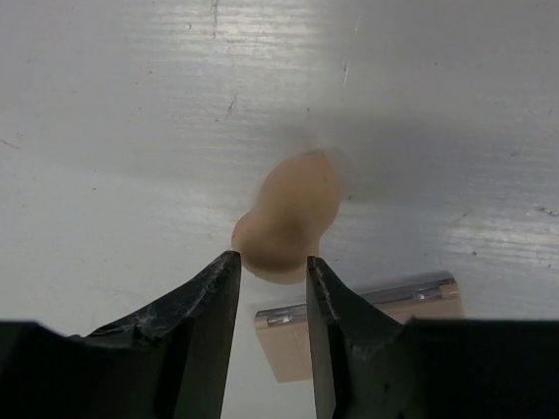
Input: So how far away from us is the surface at 484,18 in this picture?
1) 14.1 cm
2) 10.0 cm
Output: 1
Input: Is the surface at 384,227 more distant from the camera than 33 cm?
1) Yes
2) No
Output: 2
Input: In this image, which is closer: the surface at 20,170 or the surface at 275,238?
1) the surface at 20,170
2) the surface at 275,238
Output: 2
Input: Give the depth of the surface at 512,225 relative to the camera.
1) 11.8 cm
2) 17.0 cm
Output: 2
